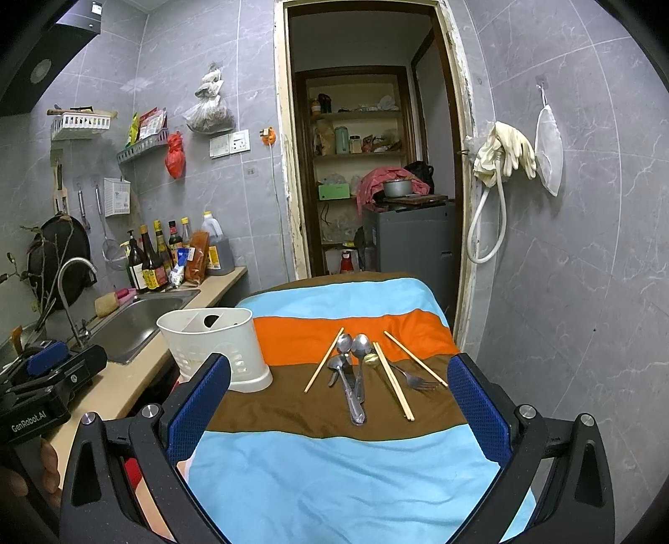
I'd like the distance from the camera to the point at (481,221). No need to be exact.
904 millimeters.
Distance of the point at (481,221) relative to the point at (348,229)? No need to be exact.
1353 millimeters.
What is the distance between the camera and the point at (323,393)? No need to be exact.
366 millimeters.
